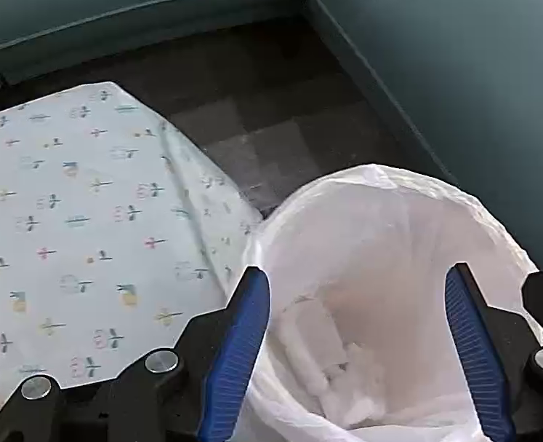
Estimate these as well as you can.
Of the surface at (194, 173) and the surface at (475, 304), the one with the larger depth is the surface at (194, 173).
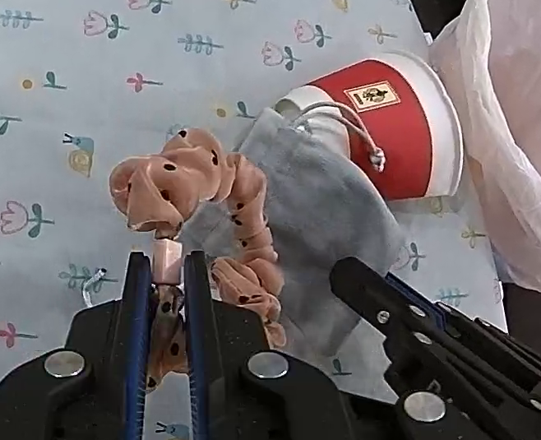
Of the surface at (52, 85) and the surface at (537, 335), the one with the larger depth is the surface at (537, 335).
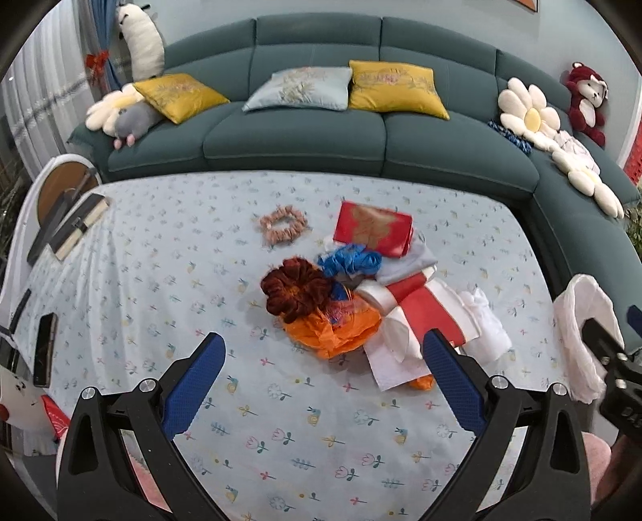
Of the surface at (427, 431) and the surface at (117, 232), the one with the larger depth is the surface at (117, 232).
